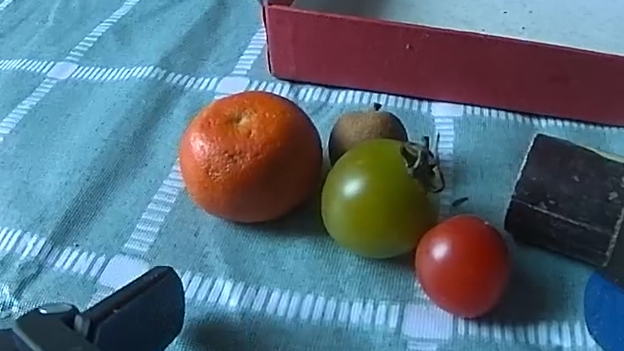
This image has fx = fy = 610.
If the gripper drifted off the orange at pixel column 251, row 155 and ended up over the green tomato at pixel column 376, row 210, which way did it drift, left or right?

right

If the orange at pixel column 251, row 155 were pushed directly away from the green tomato at pixel column 376, row 210, would it move to the right or left in the image?

left

